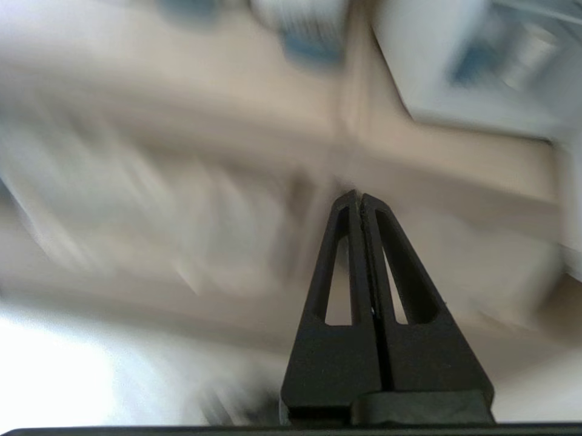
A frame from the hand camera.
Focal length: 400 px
Input: Say whether the spot at (85,314) sits closer to the lens than the spot at (14,142) does. (Y/N)
Output: N
Input: How far from the camera would you say the spot at (416,23) is (millimetres)? Number only.
Output: 660
Input: What's the distance to the spot at (97,405) from the camera position (millimetres)? Number only.
Output: 1118
